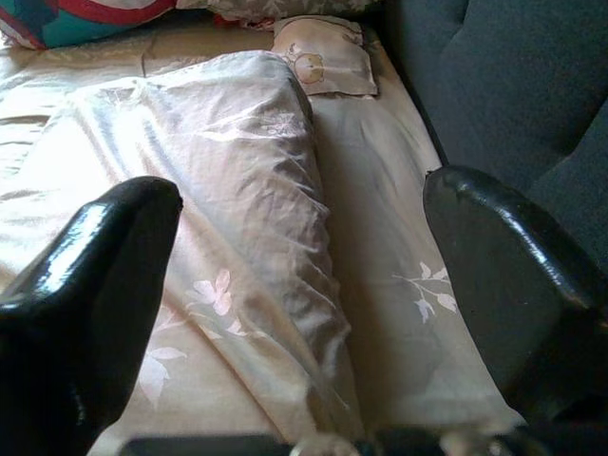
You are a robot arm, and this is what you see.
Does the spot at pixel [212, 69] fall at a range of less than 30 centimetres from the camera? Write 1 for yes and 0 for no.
0

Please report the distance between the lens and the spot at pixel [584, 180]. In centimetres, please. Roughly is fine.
28 centimetres.

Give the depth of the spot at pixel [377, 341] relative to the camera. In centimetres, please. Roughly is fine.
40 centimetres.

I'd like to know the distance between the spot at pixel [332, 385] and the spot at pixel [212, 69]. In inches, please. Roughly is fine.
19 inches.

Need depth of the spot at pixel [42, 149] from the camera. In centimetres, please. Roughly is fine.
49 centimetres.

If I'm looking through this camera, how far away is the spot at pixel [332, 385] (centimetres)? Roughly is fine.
25 centimetres.

